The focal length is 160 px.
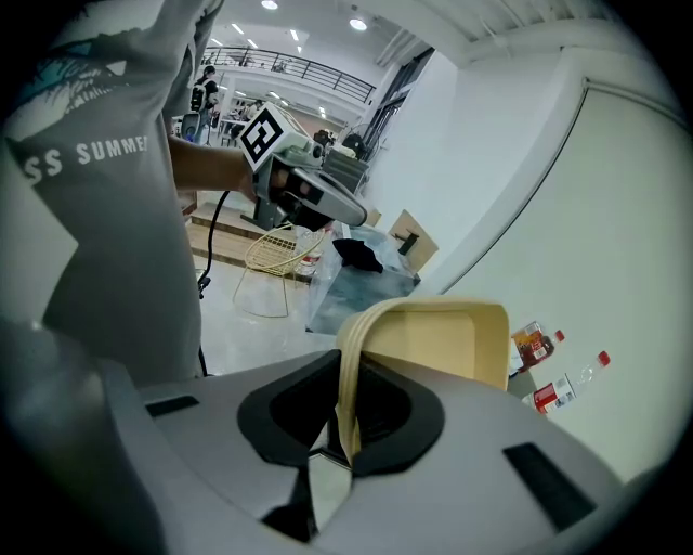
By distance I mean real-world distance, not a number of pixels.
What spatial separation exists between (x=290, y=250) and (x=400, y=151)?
1.67m

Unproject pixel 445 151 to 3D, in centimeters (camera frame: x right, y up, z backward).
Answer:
(72.9, 92.7, -94.4)

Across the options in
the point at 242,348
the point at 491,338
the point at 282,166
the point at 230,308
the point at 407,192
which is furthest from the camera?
the point at 407,192

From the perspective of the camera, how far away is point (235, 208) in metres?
1.59

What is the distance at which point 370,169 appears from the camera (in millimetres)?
2289

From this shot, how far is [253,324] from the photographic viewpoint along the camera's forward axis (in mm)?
1102

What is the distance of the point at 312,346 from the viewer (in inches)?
47.34

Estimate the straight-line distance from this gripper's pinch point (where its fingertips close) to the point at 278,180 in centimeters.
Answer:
20.6

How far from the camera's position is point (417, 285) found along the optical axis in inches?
38.38

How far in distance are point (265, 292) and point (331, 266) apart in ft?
2.44

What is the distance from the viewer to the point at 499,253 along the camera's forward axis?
719 millimetres

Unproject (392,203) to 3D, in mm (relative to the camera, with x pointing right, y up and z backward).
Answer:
(441, 713, -1516)

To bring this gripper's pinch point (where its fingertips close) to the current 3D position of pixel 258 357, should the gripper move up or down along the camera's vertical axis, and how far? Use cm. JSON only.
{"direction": "down", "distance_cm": 50.2}

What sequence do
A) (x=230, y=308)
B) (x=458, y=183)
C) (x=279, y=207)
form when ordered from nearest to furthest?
(x=279, y=207)
(x=458, y=183)
(x=230, y=308)

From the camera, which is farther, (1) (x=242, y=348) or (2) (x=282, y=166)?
(1) (x=242, y=348)

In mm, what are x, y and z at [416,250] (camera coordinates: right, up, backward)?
(459, 164, -1047)

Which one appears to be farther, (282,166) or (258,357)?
(258,357)

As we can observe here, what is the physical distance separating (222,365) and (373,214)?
1.94 m

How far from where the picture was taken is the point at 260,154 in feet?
0.53

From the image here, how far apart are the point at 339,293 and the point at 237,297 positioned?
2.869 feet

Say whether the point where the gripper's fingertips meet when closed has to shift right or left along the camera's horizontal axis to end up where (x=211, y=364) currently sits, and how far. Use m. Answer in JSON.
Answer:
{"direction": "left", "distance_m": 0.854}

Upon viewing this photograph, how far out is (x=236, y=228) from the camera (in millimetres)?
1447

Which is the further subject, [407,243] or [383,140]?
[383,140]

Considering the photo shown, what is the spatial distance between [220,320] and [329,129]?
5520mm

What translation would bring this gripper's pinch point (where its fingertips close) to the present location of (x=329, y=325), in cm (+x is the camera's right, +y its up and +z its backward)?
(-13.3, -33.4, -111.7)

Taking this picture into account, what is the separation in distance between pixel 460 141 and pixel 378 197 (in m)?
1.11

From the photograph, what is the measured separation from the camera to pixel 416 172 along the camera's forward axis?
124.4 cm
